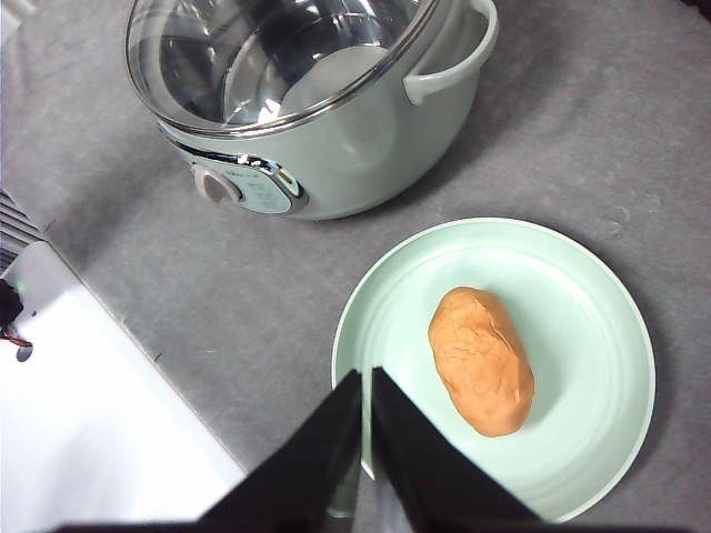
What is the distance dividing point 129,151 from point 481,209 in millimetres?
377

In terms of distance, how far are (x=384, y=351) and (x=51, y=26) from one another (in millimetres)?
656

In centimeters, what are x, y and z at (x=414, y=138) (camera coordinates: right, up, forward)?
(3.4, 8.7, 34.4)

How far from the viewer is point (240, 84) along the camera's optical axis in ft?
1.47

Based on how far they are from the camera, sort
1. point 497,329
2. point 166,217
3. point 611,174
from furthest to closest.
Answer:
point 166,217 > point 611,174 > point 497,329

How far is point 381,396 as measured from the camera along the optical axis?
107 mm

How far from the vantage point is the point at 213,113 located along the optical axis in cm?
41.7

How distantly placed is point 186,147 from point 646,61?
0.35 m

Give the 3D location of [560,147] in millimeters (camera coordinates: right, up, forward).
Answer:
(149, 90, 385)

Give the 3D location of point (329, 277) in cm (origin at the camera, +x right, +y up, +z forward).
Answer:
(-2.9, -1.0, 40.7)

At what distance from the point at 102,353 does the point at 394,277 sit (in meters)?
0.28

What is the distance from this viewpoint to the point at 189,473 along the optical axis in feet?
1.26

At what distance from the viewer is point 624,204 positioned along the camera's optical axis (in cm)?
35.5

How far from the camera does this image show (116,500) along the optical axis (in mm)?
394

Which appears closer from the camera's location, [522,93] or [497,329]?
[497,329]

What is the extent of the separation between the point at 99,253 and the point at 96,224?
0.117 ft

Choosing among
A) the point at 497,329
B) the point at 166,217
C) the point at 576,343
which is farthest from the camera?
the point at 166,217

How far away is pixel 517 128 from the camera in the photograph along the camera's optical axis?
0.40m

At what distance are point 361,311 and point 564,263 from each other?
0.14m

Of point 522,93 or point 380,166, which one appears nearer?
point 380,166

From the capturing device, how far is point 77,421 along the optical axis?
43.1cm

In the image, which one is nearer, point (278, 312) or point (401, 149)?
point (401, 149)

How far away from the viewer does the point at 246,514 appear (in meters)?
0.07
